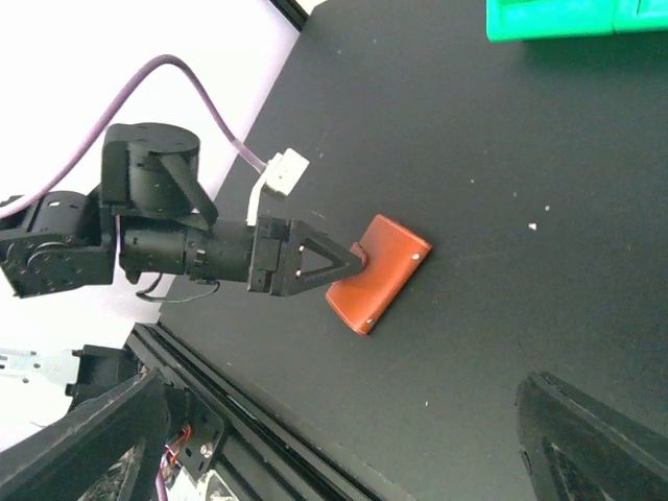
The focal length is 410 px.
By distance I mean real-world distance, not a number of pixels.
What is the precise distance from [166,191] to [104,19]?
56.8cm

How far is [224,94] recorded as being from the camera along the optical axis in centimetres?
82.7

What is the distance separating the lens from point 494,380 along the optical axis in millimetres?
289

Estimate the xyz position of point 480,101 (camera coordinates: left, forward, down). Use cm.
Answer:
(-15.3, 41.2, -15.2)

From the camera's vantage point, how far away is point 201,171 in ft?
2.71

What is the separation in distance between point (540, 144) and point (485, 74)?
124 millimetres

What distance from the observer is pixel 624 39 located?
0.33 m

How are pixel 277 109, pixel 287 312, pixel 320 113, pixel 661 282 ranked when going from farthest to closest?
pixel 277 109 > pixel 320 113 > pixel 287 312 > pixel 661 282

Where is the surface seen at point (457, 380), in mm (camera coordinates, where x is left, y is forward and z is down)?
(-96, 307, 97)

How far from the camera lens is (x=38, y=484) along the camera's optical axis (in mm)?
53

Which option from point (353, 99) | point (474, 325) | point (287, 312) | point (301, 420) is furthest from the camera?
point (353, 99)

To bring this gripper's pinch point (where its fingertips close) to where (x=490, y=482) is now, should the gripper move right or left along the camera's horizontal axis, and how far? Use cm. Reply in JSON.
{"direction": "right", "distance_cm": 10.1}

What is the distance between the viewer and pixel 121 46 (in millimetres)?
697

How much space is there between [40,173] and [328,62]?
50.4 centimetres

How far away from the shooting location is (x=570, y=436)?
67mm

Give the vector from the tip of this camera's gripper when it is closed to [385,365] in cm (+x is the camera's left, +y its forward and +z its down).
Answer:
(-4.6, 26.1, 6.6)

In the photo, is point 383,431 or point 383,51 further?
point 383,51

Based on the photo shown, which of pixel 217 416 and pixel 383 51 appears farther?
pixel 383 51

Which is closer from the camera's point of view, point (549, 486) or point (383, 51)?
point (549, 486)

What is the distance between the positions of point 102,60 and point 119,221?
51.2 centimetres

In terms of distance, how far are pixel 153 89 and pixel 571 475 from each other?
0.83 m

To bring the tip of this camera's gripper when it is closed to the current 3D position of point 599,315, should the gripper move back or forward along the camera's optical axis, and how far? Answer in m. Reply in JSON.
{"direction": "forward", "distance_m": 0.165}

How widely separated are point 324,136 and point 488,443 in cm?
45.1

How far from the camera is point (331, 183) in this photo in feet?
1.74

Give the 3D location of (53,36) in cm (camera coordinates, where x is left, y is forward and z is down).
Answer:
(43.4, 63.5, -34.0)

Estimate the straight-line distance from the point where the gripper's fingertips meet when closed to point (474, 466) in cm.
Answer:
23.1

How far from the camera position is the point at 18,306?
655 millimetres
